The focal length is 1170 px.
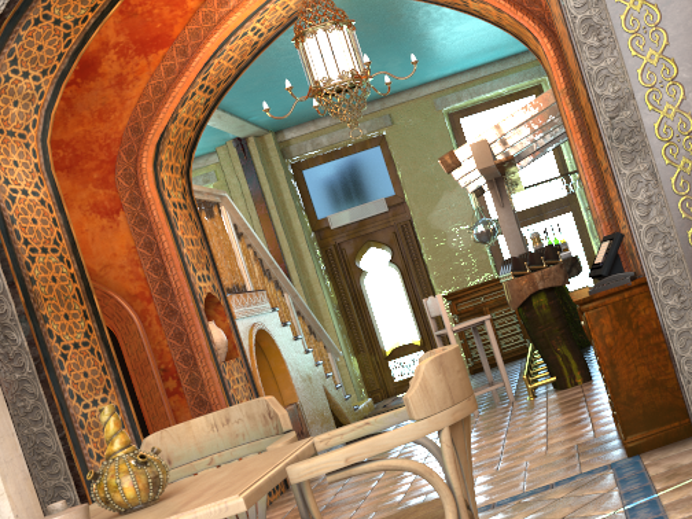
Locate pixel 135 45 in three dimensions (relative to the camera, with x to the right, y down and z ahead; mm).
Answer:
(-1763, -1829, 10743)

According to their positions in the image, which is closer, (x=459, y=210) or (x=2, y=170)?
(x=2, y=170)

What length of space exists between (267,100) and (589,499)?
34.5 ft

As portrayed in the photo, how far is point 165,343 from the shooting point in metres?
10.7

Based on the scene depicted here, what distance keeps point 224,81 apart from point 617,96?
17.9 ft

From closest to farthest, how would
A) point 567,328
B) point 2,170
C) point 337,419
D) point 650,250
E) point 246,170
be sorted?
point 650,250, point 2,170, point 567,328, point 337,419, point 246,170

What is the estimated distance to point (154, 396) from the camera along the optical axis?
10696mm

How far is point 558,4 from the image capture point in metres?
7.23

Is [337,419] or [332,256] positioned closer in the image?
[337,419]

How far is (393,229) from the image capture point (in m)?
18.5

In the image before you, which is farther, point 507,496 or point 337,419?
point 337,419

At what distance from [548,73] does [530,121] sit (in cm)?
172

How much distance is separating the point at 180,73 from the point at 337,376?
20.9 ft

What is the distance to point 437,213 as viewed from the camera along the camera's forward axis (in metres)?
18.1

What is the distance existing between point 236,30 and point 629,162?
4924mm

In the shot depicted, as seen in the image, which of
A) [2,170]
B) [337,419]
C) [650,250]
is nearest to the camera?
[650,250]

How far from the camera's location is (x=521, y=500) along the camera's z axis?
22.7ft

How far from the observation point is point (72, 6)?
810 cm

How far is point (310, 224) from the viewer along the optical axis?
60.8 feet

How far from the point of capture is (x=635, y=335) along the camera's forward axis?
275 inches

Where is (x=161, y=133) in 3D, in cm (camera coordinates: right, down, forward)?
(-155, -109, 1080)

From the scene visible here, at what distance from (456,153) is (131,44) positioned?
308 centimetres

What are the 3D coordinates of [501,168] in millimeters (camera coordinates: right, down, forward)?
(1553, -917, 11706)
